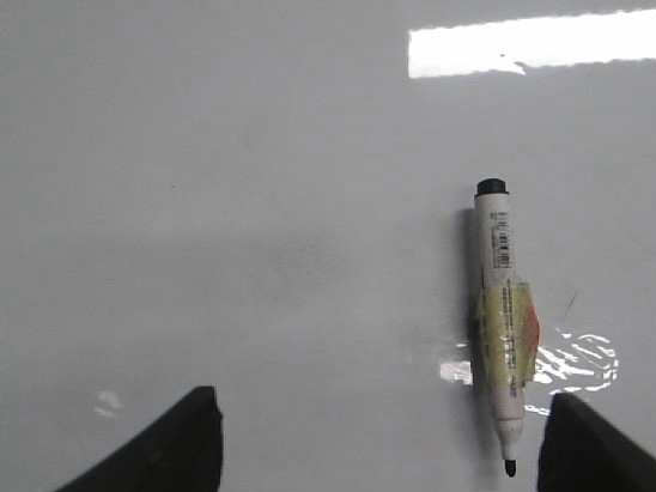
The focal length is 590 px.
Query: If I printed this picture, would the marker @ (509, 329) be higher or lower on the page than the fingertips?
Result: In the picture, the marker @ (509, 329) appears higher than the fingertips.
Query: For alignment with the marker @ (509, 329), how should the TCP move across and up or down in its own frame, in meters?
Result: Go 0.057 m right and 0.045 m down.
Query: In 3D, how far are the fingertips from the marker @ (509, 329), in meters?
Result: Looks like 0.150 m.
